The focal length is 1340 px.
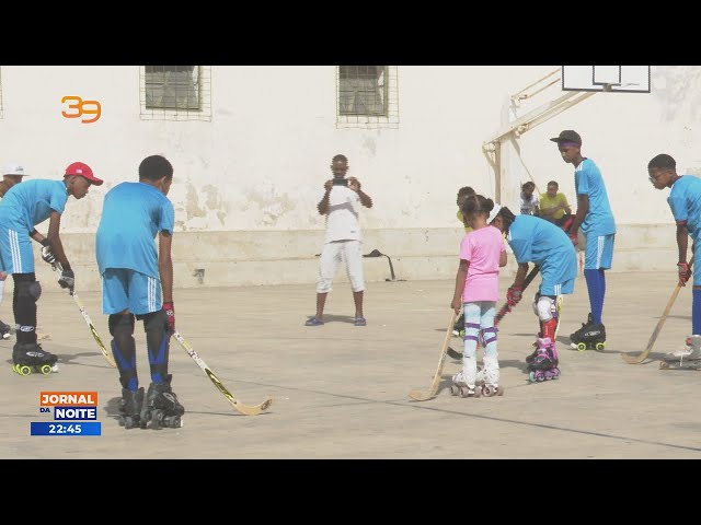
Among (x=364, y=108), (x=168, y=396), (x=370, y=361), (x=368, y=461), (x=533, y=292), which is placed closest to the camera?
(x=368, y=461)

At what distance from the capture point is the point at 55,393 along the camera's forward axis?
377 inches

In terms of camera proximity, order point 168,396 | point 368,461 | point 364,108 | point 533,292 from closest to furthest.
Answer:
1. point 368,461
2. point 168,396
3. point 533,292
4. point 364,108

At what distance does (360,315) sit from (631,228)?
12223 millimetres

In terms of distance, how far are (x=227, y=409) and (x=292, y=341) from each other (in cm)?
430

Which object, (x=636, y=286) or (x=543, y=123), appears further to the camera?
(x=543, y=123)

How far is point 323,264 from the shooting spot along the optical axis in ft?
49.7

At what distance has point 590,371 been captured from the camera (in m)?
10.7

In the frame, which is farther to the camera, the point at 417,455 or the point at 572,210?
the point at 572,210

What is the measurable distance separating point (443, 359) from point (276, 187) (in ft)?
46.4

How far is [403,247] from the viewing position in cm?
2380

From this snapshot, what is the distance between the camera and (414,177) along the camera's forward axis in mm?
24359

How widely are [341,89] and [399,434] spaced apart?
54.6ft

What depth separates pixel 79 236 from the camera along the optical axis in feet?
69.6

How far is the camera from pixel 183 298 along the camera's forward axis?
19.3 metres

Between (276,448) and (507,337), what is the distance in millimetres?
6294

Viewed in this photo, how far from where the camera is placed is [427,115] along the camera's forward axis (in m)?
24.5

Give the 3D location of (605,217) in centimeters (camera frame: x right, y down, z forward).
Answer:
(234, -42, 1237)

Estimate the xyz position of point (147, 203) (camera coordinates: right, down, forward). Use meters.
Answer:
(-1.25, -0.36, 8.27)

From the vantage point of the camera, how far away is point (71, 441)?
301 inches

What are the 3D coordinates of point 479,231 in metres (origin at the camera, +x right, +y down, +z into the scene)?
(0.89, -0.22, 9.34)

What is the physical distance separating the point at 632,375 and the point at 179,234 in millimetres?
12723

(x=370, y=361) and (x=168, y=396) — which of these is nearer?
(x=168, y=396)
